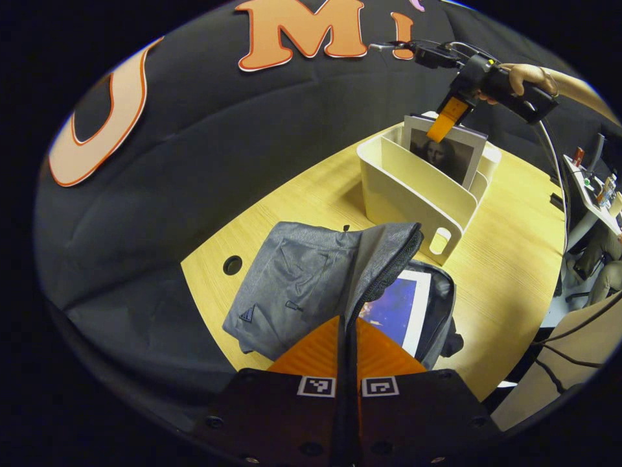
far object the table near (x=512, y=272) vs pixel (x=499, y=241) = pixel (x=499, y=241)
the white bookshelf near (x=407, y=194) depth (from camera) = 27 cm
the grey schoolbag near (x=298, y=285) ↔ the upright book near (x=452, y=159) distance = 37 cm
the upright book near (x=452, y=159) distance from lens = 28 cm
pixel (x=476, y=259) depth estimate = 31 cm
